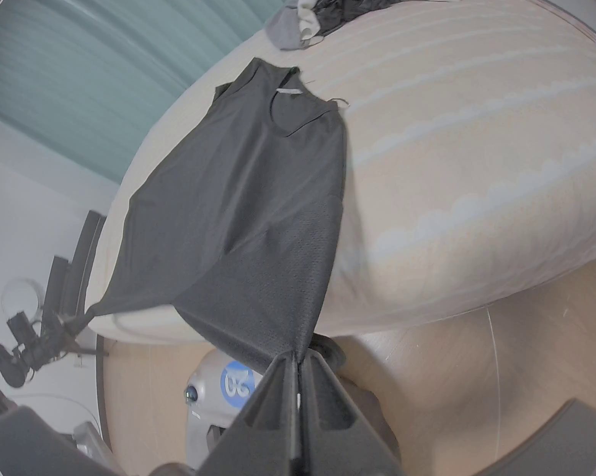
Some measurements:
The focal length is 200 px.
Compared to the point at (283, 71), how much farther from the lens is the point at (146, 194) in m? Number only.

0.167

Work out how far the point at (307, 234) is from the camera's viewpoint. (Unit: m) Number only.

0.143

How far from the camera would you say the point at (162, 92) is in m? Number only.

1.251

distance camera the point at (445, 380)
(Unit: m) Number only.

0.326

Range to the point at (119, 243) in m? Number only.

0.492

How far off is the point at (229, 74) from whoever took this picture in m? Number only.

0.538

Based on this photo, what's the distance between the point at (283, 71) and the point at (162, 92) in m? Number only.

1.749

